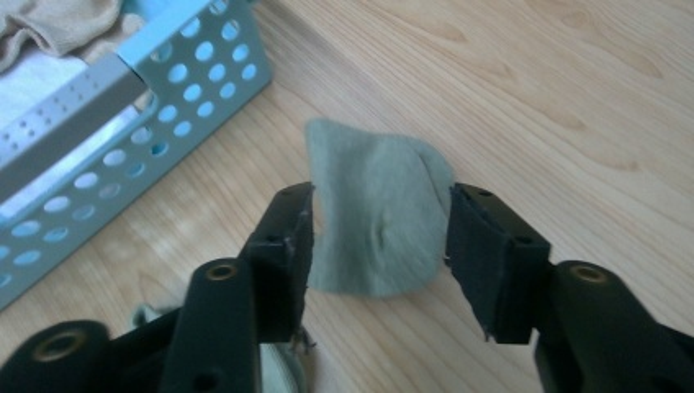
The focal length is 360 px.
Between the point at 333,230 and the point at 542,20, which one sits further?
the point at 542,20

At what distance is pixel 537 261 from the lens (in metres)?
0.071

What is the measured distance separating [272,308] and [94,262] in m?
0.154

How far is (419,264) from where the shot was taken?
155mm

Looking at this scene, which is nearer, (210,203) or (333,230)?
(333,230)

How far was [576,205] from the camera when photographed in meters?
0.183

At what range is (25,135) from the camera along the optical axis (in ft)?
0.364

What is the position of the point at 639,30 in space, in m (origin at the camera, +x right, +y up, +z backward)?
(0.178, 0.101, -0.215)

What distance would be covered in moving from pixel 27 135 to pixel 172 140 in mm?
67

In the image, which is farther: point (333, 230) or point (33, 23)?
point (33, 23)

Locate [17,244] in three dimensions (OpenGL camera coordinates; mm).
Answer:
(-140, -21, -150)

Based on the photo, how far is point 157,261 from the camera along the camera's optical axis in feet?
0.592

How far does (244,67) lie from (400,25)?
4.04 inches

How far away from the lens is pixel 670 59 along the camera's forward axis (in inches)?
8.19

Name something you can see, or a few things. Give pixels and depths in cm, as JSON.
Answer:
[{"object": "green sock", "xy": [377, 221], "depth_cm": 16.3}]

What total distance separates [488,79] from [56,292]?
259mm

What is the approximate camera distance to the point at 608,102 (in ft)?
0.658

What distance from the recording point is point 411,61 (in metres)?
0.212
